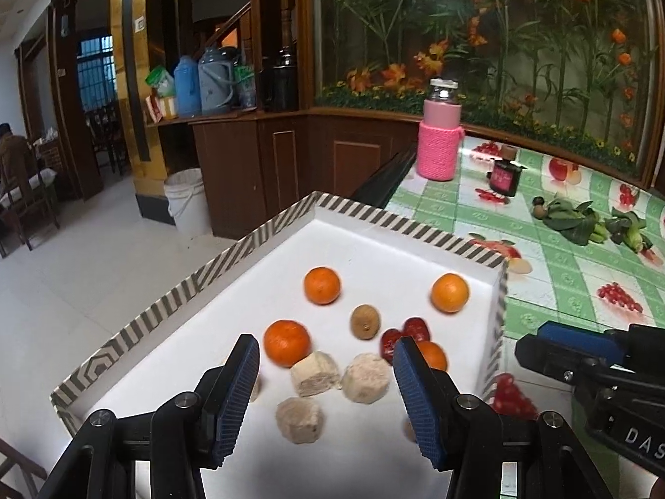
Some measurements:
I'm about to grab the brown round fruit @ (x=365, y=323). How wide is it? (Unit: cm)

2.3cm.

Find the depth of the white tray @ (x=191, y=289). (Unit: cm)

22.0cm.

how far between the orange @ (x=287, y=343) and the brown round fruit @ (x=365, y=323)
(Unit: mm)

60mm.

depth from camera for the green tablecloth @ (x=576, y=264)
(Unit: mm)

318mm.

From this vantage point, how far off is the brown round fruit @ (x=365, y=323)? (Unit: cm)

21.7cm.

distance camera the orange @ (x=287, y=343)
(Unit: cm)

19.1cm.

